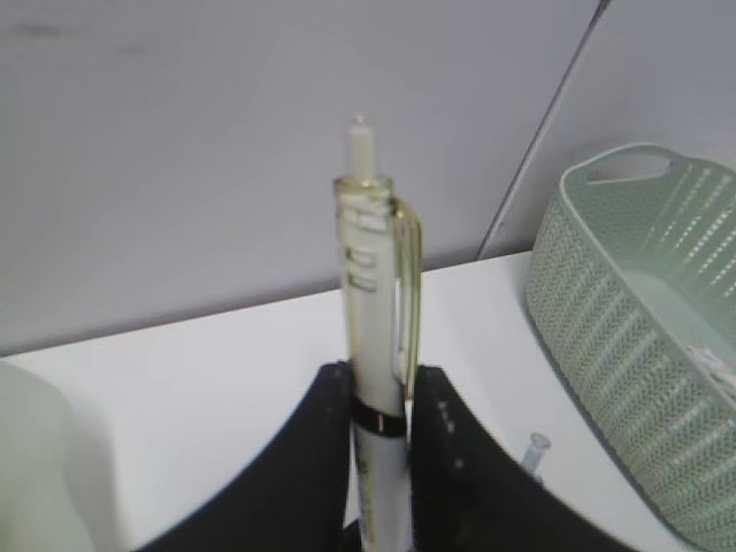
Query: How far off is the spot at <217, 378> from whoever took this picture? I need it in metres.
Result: About 0.363 m
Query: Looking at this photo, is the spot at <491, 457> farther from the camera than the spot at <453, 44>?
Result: No
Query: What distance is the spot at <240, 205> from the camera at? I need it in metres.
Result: About 0.346 m
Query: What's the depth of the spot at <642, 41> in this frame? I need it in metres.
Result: About 0.384 m
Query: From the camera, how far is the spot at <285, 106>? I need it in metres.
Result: About 0.302 m
